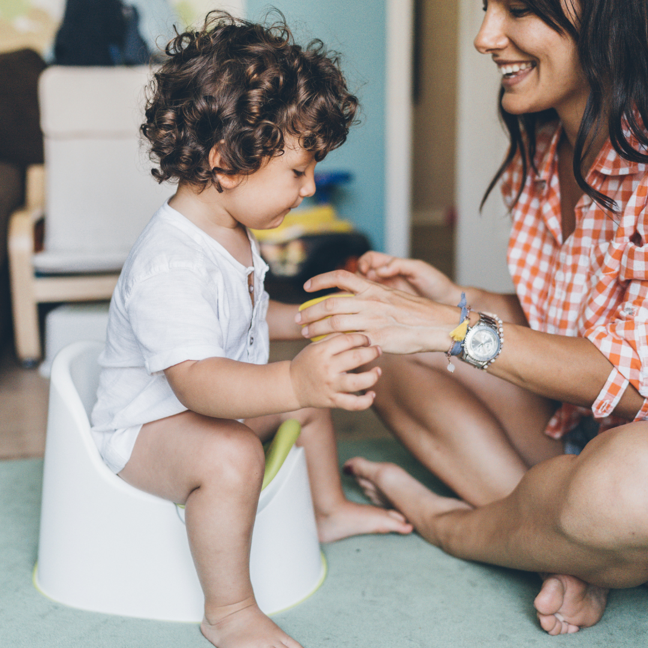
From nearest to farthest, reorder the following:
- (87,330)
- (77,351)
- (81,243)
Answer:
(77,351)
(87,330)
(81,243)

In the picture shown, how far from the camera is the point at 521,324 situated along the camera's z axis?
3.85 ft

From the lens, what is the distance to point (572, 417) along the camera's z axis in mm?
1045

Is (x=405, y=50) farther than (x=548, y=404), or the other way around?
(x=405, y=50)

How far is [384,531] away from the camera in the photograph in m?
1.09

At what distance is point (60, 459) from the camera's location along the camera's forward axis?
2.95 ft

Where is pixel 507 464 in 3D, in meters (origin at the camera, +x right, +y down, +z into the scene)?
(0.29, 0.22, 1.02)

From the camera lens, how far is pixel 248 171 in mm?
850

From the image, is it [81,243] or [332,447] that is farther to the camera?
[81,243]

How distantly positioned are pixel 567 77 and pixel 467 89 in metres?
1.59

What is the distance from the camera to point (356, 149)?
299cm

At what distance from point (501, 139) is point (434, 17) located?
2821 mm

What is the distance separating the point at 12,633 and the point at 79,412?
0.29 m

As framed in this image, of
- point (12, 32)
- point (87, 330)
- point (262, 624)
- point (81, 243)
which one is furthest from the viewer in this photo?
point (12, 32)

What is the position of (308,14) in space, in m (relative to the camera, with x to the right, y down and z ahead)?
(-0.07, -1.30, 2.78)

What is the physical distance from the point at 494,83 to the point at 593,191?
1429 mm

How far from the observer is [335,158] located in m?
2.96

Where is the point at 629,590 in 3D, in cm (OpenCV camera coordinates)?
(44, 38, 95)

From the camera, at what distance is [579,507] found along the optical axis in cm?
75

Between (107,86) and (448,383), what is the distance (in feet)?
6.28

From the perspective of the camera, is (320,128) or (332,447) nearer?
(320,128)

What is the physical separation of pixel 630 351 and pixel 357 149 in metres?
2.32

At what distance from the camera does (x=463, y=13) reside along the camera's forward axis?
2410mm
